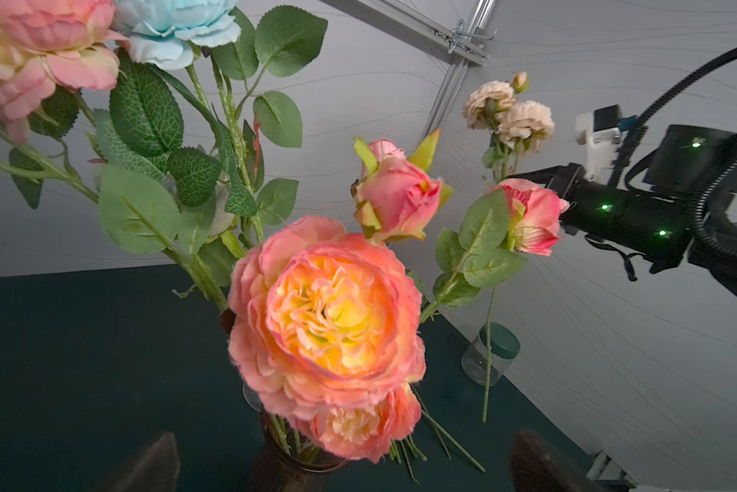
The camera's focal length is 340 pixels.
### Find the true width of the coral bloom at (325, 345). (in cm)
7.6 centimeters

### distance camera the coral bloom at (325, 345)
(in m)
0.125 meters

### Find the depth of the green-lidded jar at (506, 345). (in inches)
27.8 inches

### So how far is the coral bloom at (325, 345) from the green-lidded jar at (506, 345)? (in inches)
27.1 inches

